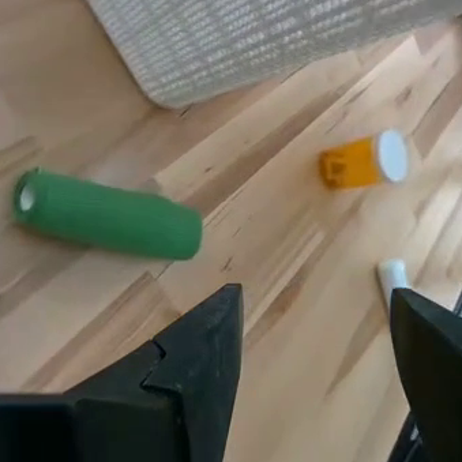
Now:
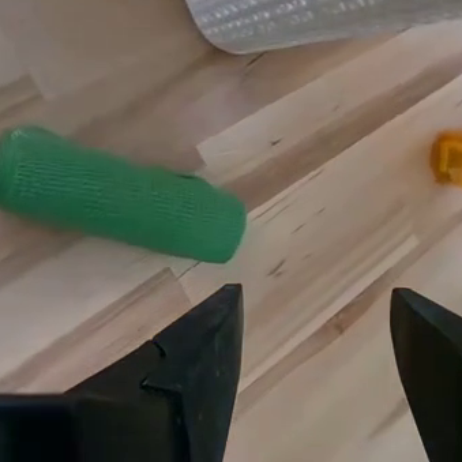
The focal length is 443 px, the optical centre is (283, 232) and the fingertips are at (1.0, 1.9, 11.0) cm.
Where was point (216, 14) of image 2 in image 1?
[161, 80]
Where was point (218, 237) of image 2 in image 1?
[184, 241]
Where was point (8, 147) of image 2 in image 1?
[37, 181]
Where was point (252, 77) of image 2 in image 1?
[185, 124]
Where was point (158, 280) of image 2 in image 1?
[143, 281]
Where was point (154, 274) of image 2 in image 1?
[138, 277]
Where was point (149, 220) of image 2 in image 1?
[138, 227]
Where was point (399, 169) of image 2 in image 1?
[299, 181]
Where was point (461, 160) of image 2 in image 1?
[341, 169]
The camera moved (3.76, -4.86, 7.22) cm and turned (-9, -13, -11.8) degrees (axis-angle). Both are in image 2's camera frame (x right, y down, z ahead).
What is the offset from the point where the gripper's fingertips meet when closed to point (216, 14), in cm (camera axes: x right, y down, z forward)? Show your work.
In image 1: (161, 80)
Lens distortion: small
Corrected for the turn = (161, 80) rotated by (9, 13, 11.8) degrees = (301, -10)
Parallax in x = 301 - 216 = 85 px
Pixels from centre = 301 - 283 = 18 px
Depth = (focal length * move right - pixels from centre * move ahead) / parallax = (443 * 3.76 - 18 * 7.22) / 85 = (1665.68 - 129.96) / 85 = 1535.72 / 85 = 18.1 cm
Right of the camera = (x - centre x) * depth / focal length = (216 - 283) * 18.1 / 443 = -2.7 cm
Down from the camera = (y - centre y) * depth / focal length = (14 - 232) * 18.1 / 443 = -8.9 cm
Offset = (right, down, depth) - fingertips = (-2.7, -8.9, 18.1) - (1.0, 1.9, 11.0) = (-3.7, -10.8, 7.1) cm
Would closing now pinch that exact spot? no
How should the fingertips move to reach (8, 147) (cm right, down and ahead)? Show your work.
In image 1: (37, 181)
Lens distortion: small
Corrected for the turn = (37, 181) rotated by (9, 13, 11.8) degrees = (170, 79)
Parallax in x = 170 - 8 = 162 px
Pixels from centre = 170 - 283 = -113 px
Depth = (focal length * move right - pixels from centre * move ahead) / parallax = (443 * 3.76 - (-113) * 7.22) / 162 = (1665.68 - (-815.86)) / 162 = 2481.54 / 162 = 15.3 cm
Right of the camera = (x - centre x) * depth / focal length = (8 - 283) * 15.3 / 443 = -9.5 cm
Down from the camera = (y - centre y) * depth / focal length = (147 - 232) * 15.3 / 443 = -2.9 cm
Offset = (right, down, depth) - fingertips = (-9.5, -2.9, 15.3) - (1.0, 1.9, 11.0) = (-10.5, -4.8, 4.3) cm
Would closing now pinch that exact spot? no
